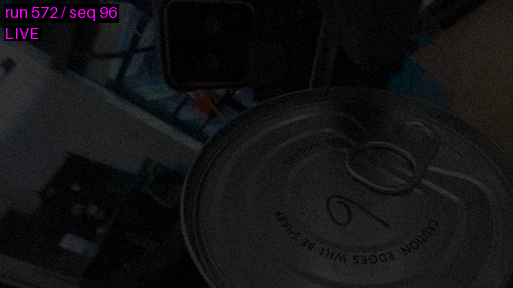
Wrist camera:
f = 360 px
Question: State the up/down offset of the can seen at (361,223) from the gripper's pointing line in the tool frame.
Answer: 1.7 centimeters up

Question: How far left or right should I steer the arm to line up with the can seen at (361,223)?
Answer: 0.3 centimeters right

